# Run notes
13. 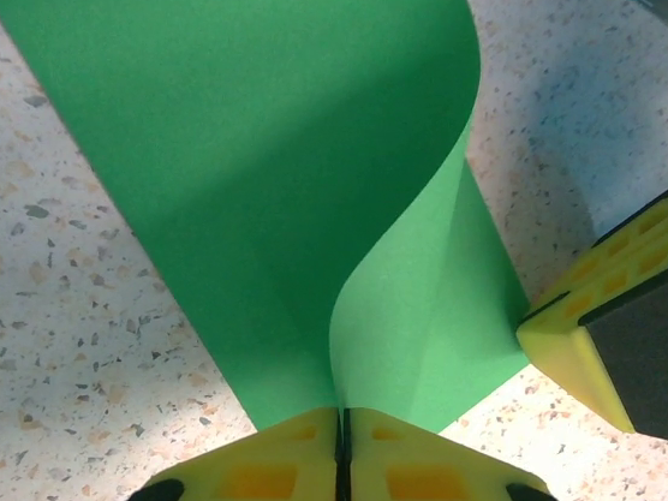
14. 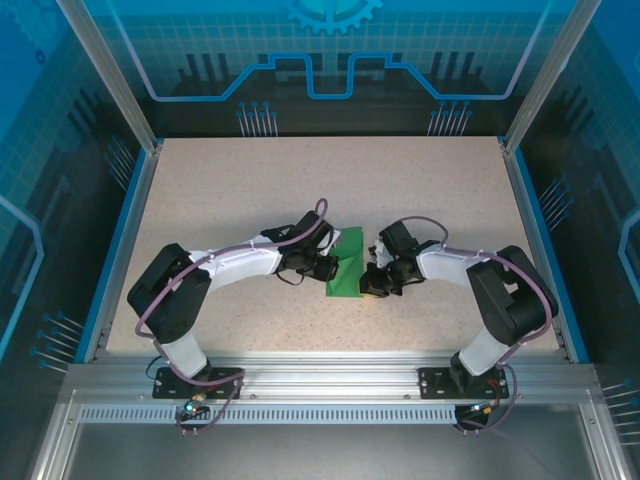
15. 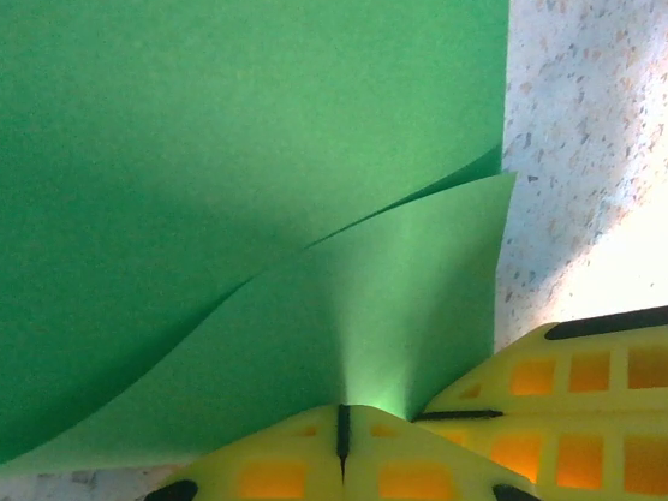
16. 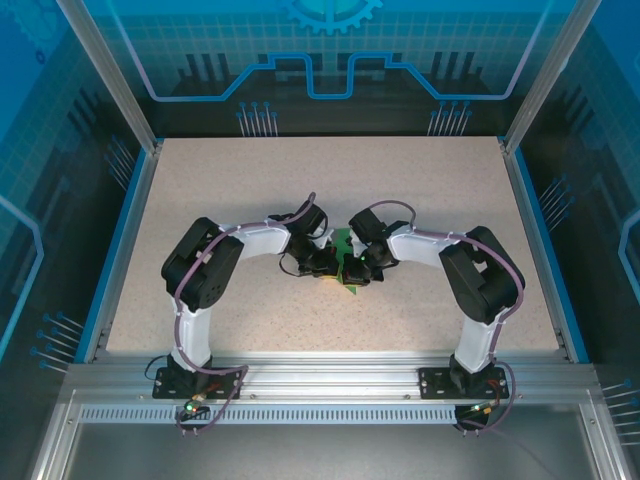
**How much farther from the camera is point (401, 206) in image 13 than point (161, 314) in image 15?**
8.1 centimeters

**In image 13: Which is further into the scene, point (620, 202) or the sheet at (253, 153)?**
Point (620, 202)

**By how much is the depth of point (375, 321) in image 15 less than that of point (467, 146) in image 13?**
6.2 centimeters

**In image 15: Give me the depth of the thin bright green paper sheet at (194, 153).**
5.8 centimeters

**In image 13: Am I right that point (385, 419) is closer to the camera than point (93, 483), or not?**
Yes

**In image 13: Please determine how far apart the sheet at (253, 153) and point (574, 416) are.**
14.8 centimeters

